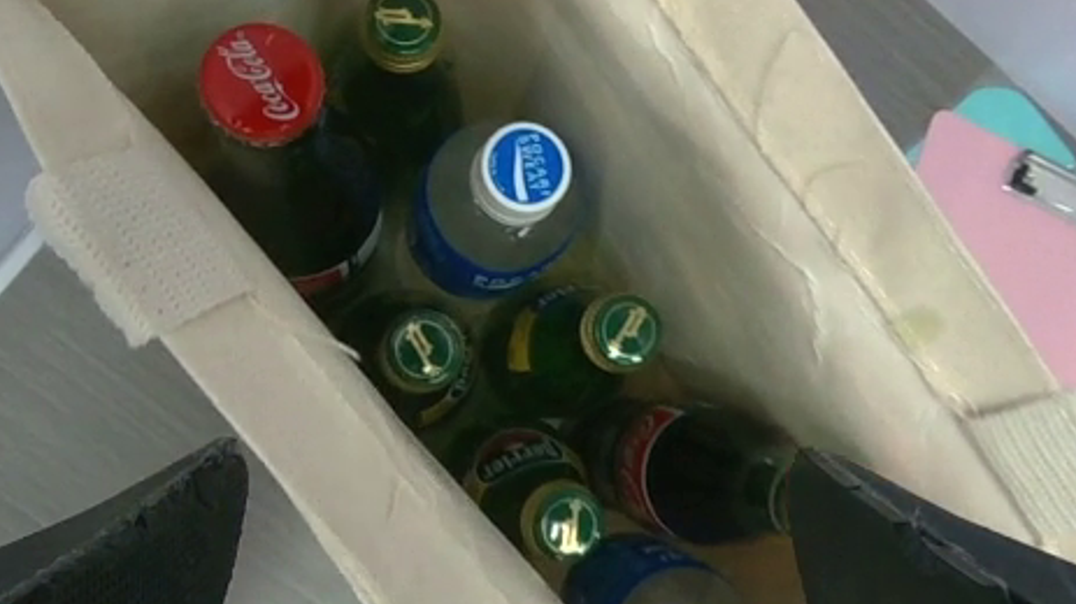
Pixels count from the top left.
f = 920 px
Operator: If a cloth is pulled across the picture starting from the left edge, which gets covered first: the green-capped bottle at column 561, row 349 or the red cap at column 261, row 84?
Robot: the red cap
Operator: Claim one says the red cap at column 261, row 84 is the smaller object; claim two says the blue-capped bottle at column 493, row 221 is the smaller object. Which is right, claim two or claim one?
Robot: claim one
Operator: If the camera had to dodge the red cap at column 261, row 84, which way should it dodge, right or left?
Robot: right
Operator: Which of the blue-capped bottle at column 493, row 221 or the green-capped bottle at column 561, row 349 sits with a smaller gap to the image's lower border?
Robot: the green-capped bottle
